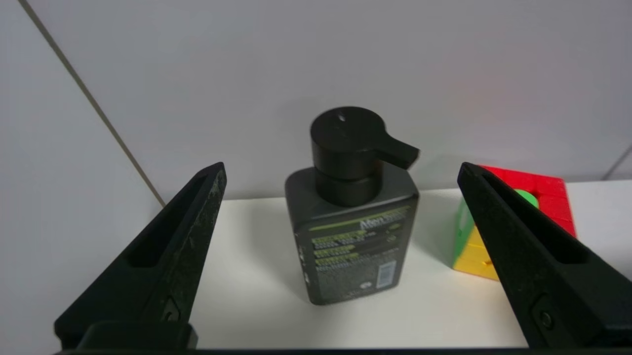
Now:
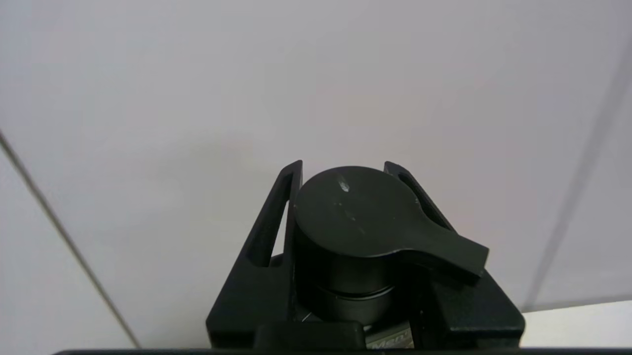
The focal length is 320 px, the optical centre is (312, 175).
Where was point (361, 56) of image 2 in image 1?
out of view
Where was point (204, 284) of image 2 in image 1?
[223, 108]
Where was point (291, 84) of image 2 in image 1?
out of view
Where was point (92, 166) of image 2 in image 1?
out of view
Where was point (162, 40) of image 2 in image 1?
out of view
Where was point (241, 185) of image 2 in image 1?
out of view
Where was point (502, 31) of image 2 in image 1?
out of view
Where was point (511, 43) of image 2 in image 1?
out of view
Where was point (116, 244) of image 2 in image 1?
[106, 36]
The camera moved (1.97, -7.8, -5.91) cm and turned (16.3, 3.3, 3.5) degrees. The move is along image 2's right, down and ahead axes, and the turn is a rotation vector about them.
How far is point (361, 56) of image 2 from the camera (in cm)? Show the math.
Same point in image 1: out of view, so can't triangulate
Depth by eye: about 19.7 cm
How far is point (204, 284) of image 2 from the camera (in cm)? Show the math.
Same point in image 1: (223, 108)
Lens distortion: small
Corrected for the turn = (223, 108) rotated by (-16.3, -3.3, -3.5) degrees = (203, 206)
Parallax in y = 206 - 284 = -78 px
Pixels from centre = 206 - 175 = 31 px
Depth = (focal length * move down - pixels from centre * move ahead) / parallax = (320 * (-7.8) - 31 * (-5.91)) / (-78) = (-2496 - (-183.21)) / (-78) = -2312.79 / (-78) = 29.7 cm
